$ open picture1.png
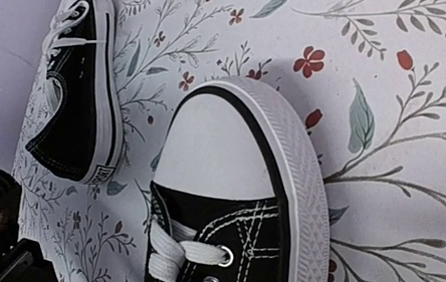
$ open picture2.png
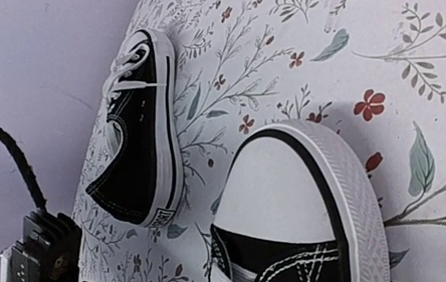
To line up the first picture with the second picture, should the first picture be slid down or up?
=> down
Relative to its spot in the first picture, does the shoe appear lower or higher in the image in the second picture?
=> lower
